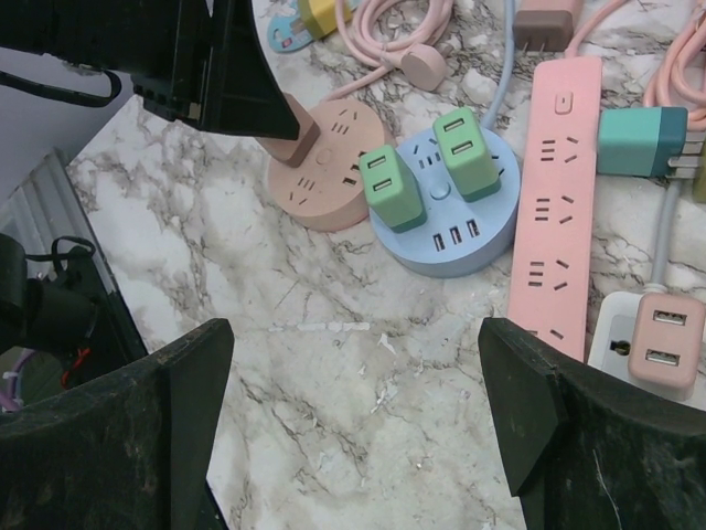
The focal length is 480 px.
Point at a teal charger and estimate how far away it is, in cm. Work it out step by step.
Position in the image: (642, 131)
Opposite edges: (642, 107), (642, 176)
Apparent span = 176 - 107 = 69 px
Real span ~ 4.2 cm
Distance = focal length * real span / apparent span = 480 * 4.2 / 69 = 29.2 cm
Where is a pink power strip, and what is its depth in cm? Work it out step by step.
Position in the image: (548, 292)
Opposite edges: (519, 204), (593, 209)
Apparent span = sqrt((593 - 519)**2 + (209 - 204)**2) = 74 px
Real span ~ 4.3 cm
Distance = focal length * real span / apparent span = 480 * 4.3 / 74 = 27.9 cm
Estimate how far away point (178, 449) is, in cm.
10.6
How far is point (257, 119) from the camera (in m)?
0.32
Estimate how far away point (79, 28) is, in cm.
23.9
